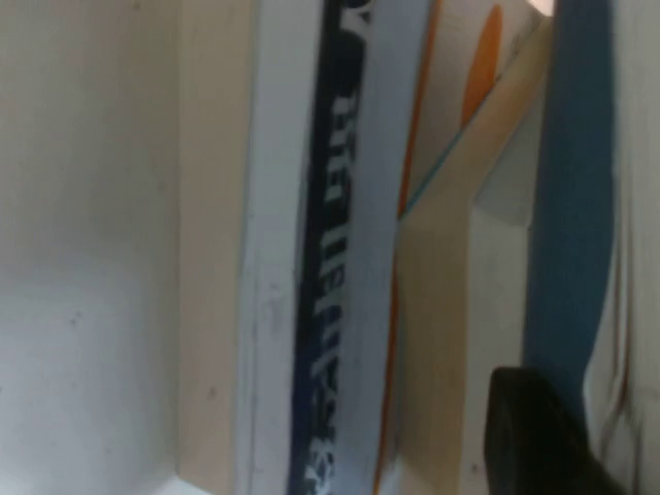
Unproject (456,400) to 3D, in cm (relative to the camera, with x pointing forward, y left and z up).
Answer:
(18.4, -3.8, -4.3)

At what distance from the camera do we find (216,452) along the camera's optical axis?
0.717 ft

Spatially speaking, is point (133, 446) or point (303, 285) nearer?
point (303, 285)

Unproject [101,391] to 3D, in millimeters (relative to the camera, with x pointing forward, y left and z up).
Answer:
(188, 67, -41)

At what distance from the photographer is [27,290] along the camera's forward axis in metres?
0.16

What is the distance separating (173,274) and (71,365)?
0.05m

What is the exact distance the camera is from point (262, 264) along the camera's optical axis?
0.528 ft

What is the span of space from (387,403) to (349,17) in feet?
0.37

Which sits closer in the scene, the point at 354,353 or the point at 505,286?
the point at 505,286

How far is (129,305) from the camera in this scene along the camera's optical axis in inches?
7.64

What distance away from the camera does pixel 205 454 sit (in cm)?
22.1

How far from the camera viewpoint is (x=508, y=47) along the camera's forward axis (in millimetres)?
232

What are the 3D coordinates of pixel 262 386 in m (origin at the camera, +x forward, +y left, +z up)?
(0.169, 0.017, -0.035)

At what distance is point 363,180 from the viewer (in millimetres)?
176

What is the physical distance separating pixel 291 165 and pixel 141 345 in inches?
3.44

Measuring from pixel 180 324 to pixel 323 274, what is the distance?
70 millimetres

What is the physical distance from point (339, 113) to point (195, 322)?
0.303 ft

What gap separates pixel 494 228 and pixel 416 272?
33 mm

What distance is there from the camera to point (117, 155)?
181mm

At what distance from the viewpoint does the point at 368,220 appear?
0.584ft
